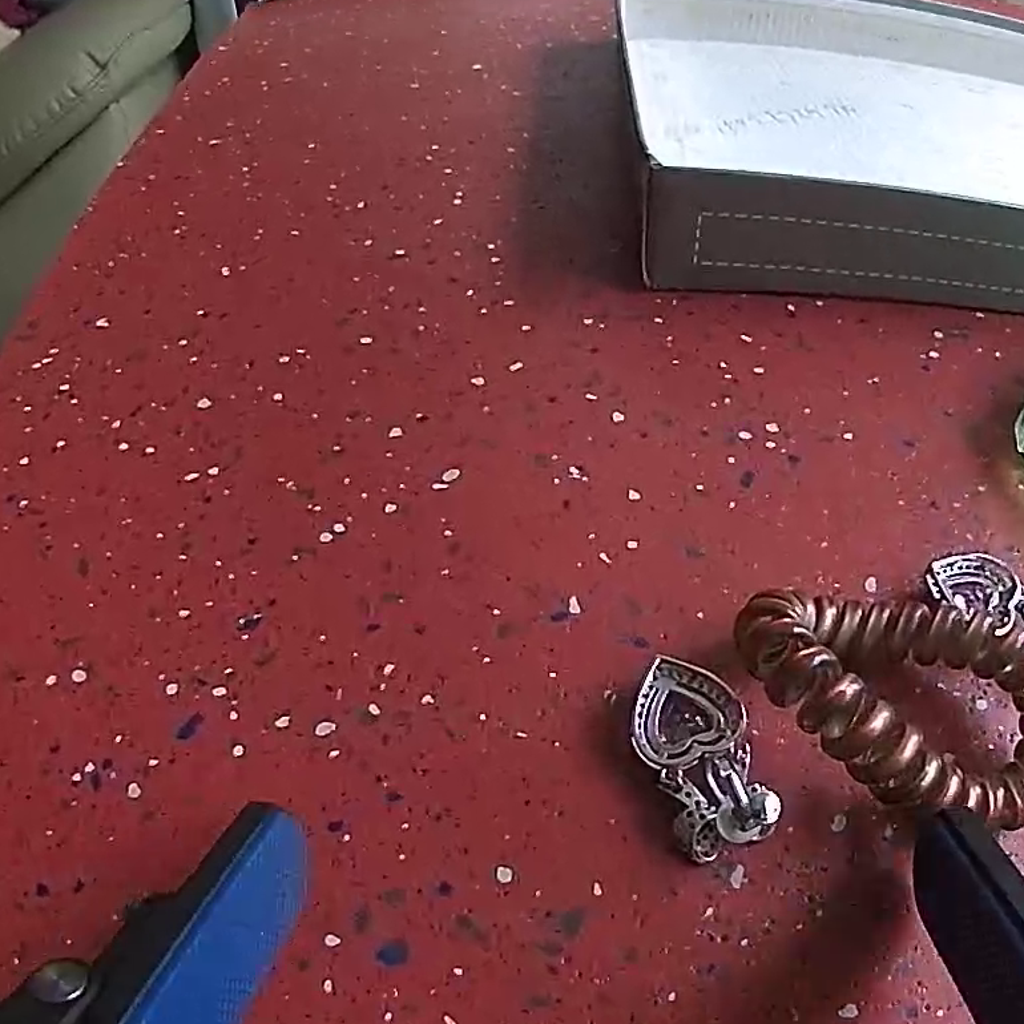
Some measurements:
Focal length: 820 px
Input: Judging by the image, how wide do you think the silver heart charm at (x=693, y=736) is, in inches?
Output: That'd be about 0.6 in.
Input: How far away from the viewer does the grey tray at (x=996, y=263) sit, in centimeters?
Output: Depth: 18.1 cm.
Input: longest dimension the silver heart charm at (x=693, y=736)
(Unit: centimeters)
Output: It's 3.3 cm long.
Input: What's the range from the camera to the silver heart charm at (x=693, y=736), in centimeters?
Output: Depth: 12.3 cm.
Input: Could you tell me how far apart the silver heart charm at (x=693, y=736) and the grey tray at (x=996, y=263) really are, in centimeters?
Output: Looks like 14.8 cm.
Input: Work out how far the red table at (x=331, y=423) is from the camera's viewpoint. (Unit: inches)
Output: Maybe 6.8 in.
